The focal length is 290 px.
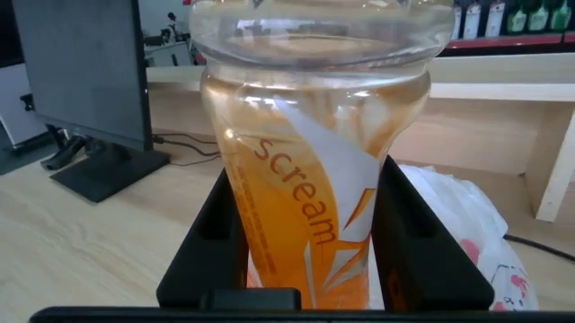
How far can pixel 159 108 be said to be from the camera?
741 millimetres

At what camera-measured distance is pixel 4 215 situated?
504 millimetres

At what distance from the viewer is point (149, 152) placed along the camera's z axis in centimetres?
61.7

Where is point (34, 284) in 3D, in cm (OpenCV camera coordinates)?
(-30.9, 14.8, 35.6)

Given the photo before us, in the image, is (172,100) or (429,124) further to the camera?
(172,100)

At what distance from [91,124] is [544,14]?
6.044ft

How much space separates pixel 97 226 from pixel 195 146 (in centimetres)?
25.2

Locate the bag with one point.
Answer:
(475,223)

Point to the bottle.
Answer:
(315, 180)

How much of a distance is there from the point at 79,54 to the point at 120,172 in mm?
218

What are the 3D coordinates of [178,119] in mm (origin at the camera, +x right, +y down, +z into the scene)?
(-270, -112, 729)

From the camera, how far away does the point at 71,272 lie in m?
0.36

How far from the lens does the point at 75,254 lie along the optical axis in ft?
1.29

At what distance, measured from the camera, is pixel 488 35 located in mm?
1468

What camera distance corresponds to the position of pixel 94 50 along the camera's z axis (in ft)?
1.46

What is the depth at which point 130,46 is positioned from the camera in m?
0.41

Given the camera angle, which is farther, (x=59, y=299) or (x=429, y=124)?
(x=429, y=124)

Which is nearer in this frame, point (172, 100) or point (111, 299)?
point (111, 299)

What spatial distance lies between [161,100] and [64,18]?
0.28 meters
